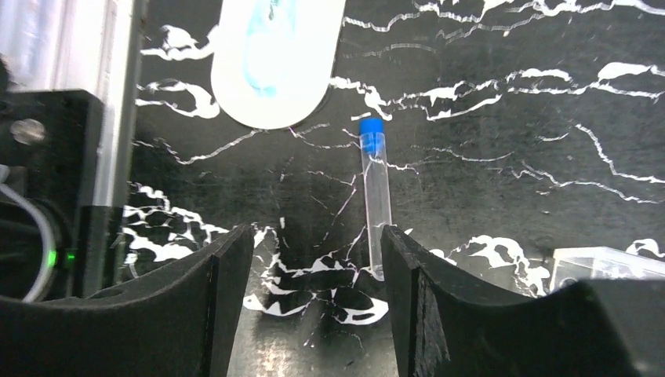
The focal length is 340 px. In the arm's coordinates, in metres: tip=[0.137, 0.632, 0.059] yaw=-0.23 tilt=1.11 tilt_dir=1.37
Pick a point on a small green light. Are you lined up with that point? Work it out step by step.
Small green light: pixel (52, 253)
Spot straight below the gripper: (321, 239)
Gap right in the image ~ -0.139 m
Gap up in the image ~ -0.007 m
Image right, in the arm's axes = (cos(yaw), sin(yaw)) = (cos(-0.23), sin(-0.23)) = (0.974, -0.228)
Image up, in the arm's axes = (-sin(yaw), cos(yaw)) = (0.228, 0.974)
Move = gap right * image right + gap up * image up = -0.139 * (0.974, -0.228) + (-0.007) * (0.228, 0.974) = (-0.137, 0.025) m
Target = tip + move = (0.137, 0.632) + (-0.137, 0.025) = (0.000, 0.657) m
Length of the move = sqrt((-0.137)**2 + 0.025**2) = 0.139 m
Lined up (within 0.02 m)? 0.139 >= 0.02, so no
